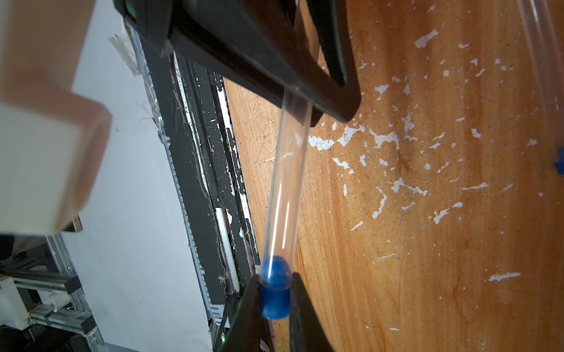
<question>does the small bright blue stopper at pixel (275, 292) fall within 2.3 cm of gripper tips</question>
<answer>Yes.</answer>
